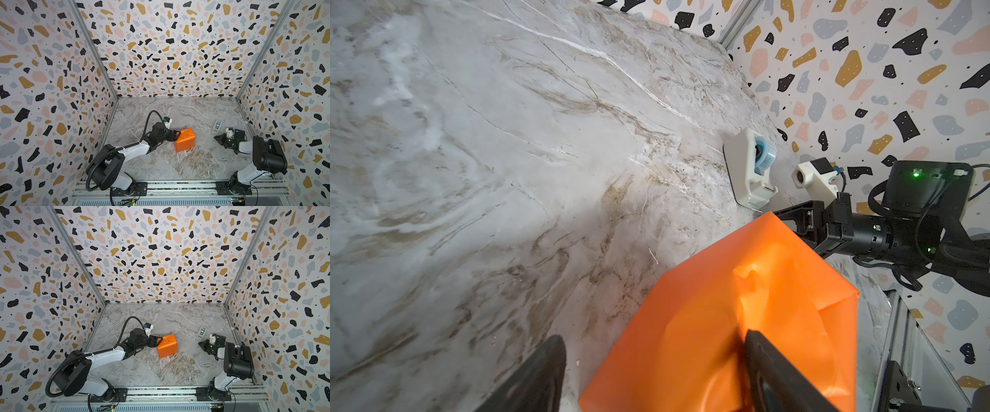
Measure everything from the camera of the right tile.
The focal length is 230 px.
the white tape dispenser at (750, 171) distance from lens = 34.9 cm
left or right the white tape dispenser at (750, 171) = right
